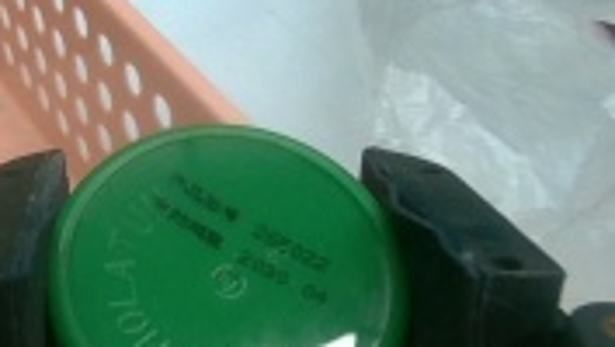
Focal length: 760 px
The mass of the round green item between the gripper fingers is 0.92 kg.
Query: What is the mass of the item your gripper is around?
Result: Its mass is 0.92 kg.
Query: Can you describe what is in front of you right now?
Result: A round green item with dark printed text on it sits between two dark gripper fingers. Behind it to the left is an orange-pink basket with rows of holes, and to the right there is crinkled, see-through plastic over a pale surface.
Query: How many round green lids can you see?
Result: I can see one round green lid.
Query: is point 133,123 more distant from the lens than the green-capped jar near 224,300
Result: Yes
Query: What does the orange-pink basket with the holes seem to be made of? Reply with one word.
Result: Plastic
